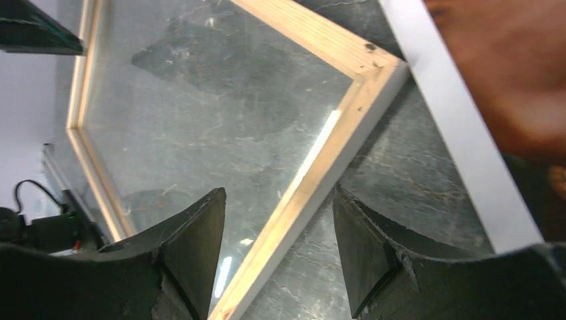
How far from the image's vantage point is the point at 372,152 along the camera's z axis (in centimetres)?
15.8

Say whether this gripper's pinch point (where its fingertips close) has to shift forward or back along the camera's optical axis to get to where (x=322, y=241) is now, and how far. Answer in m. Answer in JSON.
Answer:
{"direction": "forward", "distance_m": 0.033}

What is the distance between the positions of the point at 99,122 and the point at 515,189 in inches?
19.39

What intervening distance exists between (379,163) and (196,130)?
0.174m

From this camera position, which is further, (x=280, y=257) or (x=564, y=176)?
(x=280, y=257)

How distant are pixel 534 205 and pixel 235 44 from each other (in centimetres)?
20.8

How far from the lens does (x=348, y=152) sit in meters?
0.156

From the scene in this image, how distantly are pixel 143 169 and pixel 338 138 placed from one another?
0.903 feet

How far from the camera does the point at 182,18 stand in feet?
0.892

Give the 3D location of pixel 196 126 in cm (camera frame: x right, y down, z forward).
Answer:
(-7.9, -3.2, 26.7)

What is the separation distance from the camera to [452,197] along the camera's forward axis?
0.440 ft

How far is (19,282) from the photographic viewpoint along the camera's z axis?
0.119ft

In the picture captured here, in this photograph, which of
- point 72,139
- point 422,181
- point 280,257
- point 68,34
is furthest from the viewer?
point 72,139

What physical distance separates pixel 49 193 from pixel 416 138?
0.680 m

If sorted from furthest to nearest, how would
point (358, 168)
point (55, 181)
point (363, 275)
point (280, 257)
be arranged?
1. point (55, 181)
2. point (280, 257)
3. point (358, 168)
4. point (363, 275)

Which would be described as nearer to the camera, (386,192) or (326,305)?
(386,192)

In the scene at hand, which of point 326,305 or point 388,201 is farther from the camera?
point 326,305

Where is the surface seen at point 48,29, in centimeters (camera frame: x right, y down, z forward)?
(-21.8, -12.4, 26.8)

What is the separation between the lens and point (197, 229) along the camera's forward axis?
9.8 centimetres

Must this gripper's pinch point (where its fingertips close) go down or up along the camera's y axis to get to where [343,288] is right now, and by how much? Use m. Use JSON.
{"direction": "down", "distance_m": 0.061}

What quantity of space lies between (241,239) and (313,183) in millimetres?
102

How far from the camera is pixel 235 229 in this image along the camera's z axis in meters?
0.238

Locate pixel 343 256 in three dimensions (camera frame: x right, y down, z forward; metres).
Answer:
(0.026, 0.041, 0.123)

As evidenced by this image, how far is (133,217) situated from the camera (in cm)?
37.1

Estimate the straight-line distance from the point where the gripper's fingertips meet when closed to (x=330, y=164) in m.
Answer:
0.032

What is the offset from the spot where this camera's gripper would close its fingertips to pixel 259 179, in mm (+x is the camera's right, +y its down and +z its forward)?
(-15, -3, 67)

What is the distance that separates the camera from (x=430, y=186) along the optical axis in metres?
0.140
